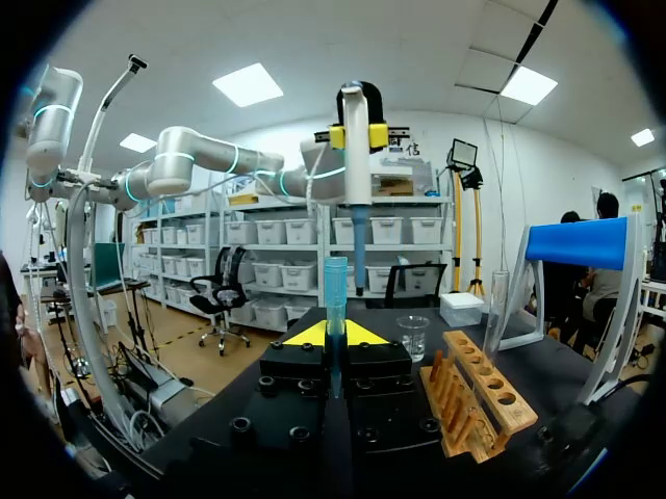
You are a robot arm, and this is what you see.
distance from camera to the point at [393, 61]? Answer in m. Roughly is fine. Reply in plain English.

Seen from the camera, the point at [393, 61] lies at a depth of 1.5 m.

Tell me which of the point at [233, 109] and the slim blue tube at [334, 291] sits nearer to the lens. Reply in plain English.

Between the point at [233, 109] and the slim blue tube at [334, 291], the one closer to the camera is the slim blue tube at [334, 291].

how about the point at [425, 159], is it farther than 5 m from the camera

No

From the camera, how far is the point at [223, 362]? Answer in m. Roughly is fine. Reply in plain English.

From where the picture was taken, the point at [223, 362] is about 1.5 m away.

